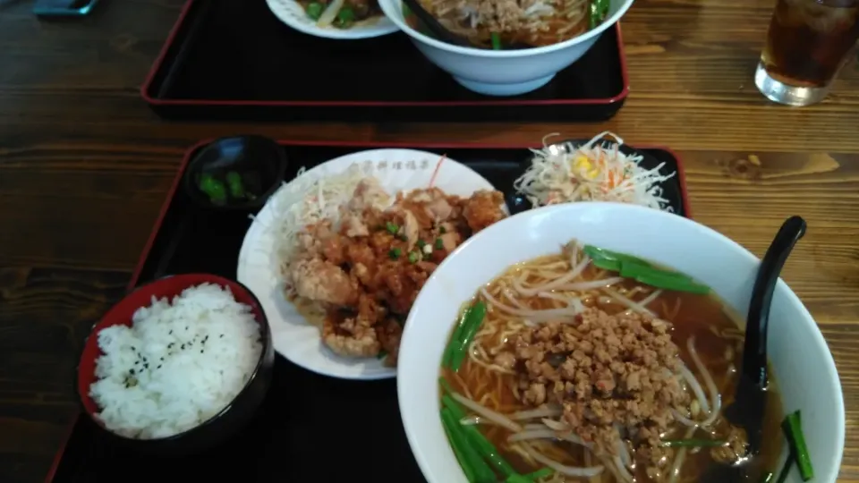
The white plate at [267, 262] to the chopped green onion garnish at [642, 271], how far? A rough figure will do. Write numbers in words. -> Eleven inches.
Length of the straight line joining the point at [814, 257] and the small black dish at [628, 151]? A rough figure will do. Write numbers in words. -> Six inches.
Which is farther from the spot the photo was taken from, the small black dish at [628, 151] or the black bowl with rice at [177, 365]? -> The small black dish.
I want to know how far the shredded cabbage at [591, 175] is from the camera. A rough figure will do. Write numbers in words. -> Twenty-five inches.
